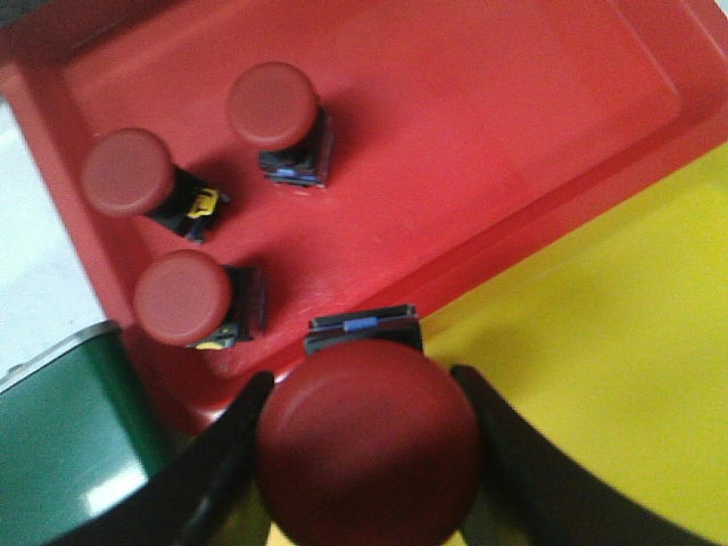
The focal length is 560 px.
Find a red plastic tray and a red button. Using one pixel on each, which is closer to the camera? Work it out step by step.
Red plastic tray: at (496, 122), depth ≈ 30.5 cm
Red button: at (271, 101), depth ≈ 24.0 cm
Depths: 24.0 < 30.5
Closer to the camera: red button
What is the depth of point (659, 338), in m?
0.28
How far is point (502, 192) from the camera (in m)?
0.30
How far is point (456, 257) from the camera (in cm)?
27.7
